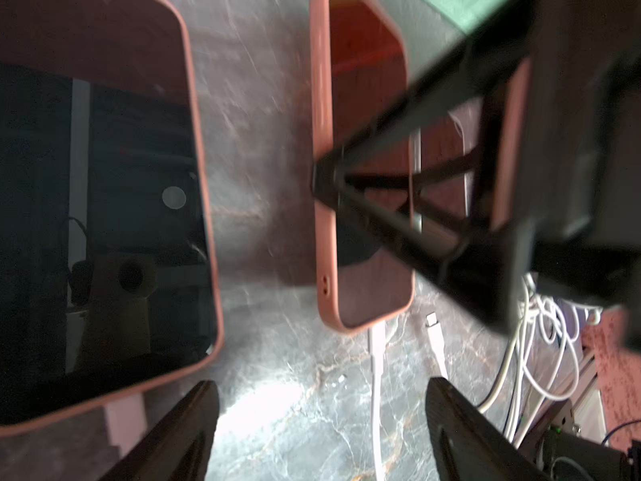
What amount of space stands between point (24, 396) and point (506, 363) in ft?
1.175

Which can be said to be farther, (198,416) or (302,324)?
(302,324)

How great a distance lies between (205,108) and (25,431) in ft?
0.435

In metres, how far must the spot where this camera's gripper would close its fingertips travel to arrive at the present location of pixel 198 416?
0.040

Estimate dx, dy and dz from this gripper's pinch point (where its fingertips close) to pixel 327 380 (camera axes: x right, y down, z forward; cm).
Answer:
(0.3, 2.6, 6.1)

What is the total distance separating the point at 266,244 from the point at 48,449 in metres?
0.103

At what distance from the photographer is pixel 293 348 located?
14.6 cm

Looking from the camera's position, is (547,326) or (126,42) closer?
(126,42)

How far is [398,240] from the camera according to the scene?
8.5 cm

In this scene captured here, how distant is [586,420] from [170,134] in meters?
0.663

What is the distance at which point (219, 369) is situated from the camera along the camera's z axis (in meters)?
0.123

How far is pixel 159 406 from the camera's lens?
108 millimetres

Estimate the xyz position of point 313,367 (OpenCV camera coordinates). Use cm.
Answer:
(-0.4, 6.7, 15.2)

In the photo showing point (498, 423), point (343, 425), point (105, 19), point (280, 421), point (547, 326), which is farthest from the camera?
point (547, 326)

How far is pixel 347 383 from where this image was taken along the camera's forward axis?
0.165 metres

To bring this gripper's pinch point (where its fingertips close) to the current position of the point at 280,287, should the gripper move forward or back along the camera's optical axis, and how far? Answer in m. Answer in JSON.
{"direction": "forward", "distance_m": 0.050}

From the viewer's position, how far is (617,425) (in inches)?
19.01

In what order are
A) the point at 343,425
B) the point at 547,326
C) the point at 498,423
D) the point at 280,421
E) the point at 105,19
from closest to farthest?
the point at 105,19
the point at 280,421
the point at 343,425
the point at 498,423
the point at 547,326

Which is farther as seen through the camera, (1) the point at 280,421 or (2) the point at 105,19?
(1) the point at 280,421

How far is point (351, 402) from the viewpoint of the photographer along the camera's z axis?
16.5cm

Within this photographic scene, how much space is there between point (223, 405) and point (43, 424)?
59mm

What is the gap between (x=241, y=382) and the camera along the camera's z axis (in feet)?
0.421

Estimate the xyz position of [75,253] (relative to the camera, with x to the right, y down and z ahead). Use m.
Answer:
(-0.085, 0.004, 0.094)

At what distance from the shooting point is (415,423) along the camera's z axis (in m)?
0.197

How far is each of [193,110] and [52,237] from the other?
7.0 cm

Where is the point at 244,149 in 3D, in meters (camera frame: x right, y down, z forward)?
(-0.040, -0.045, 0.143)

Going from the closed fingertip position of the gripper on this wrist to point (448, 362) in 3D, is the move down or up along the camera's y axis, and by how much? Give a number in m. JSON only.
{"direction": "down", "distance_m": 0.047}
